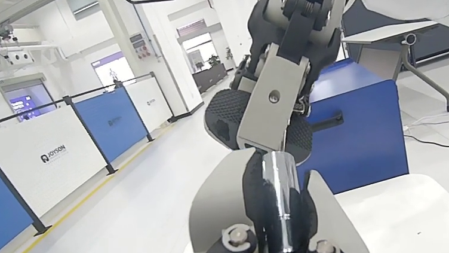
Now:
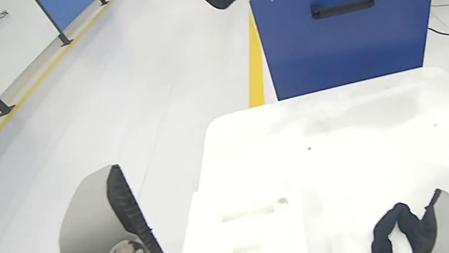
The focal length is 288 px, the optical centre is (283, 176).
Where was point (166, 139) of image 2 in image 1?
out of view
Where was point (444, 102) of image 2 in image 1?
[429, 207]
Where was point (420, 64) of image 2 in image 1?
[406, 172]
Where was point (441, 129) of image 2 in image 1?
[426, 236]
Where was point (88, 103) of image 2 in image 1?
[115, 224]
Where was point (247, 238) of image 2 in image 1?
out of view
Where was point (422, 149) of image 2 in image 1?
out of view
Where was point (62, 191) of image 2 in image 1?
out of view
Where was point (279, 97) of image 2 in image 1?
hidden
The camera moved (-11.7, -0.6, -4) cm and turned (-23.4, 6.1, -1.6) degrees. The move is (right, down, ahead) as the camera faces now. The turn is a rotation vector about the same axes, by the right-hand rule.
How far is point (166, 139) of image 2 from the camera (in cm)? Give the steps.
Match in image 1: out of view, so can't triangulate
Estimated depth ≈ 174.3 cm
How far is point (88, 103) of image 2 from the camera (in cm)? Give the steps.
Match in image 1: (115, 224)
Lens distortion: too large to triangulate
Estimated depth ≈ 230.3 cm
